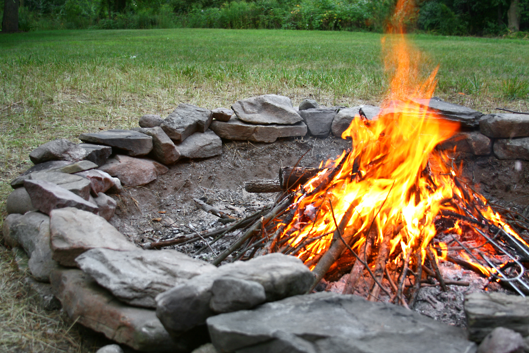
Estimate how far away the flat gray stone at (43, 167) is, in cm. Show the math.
Edges: (20, 174), (72, 162)
Real size: about 37.0 cm
Size in the image = sqrt((72 - 20)^2 + (174 - 162)^2) = 53 px
Focal length: about 390 px
Depth = focal length * real size / size in the image = 390 * 37.0 / 53 = 272.3 cm
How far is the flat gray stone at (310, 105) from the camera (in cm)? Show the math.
Edges: (298, 107), (319, 105)
Real size: about 21.6 cm
Size in the image = sqrt((319 - 298)^2 + (107 - 105)^2) = 21 px
Depth = focal length * real size / size in the image = 390 * 21.6 / 21 = 401.1 cm
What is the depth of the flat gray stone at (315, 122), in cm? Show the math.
Edges: (297, 112), (337, 112)
Real size: about 39.6 cm
Size in the image = 337 - 297 = 40 px
Depth = focal length * real size / size in the image = 390 * 39.6 / 40 = 386.1 cm
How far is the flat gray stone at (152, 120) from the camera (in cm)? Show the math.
Edges: (138, 120), (163, 120)
Real size: about 22.4 cm
Size in the image = 163 - 138 = 25 px
Depth = focal length * real size / size in the image = 390 * 22.4 / 25 = 349.4 cm
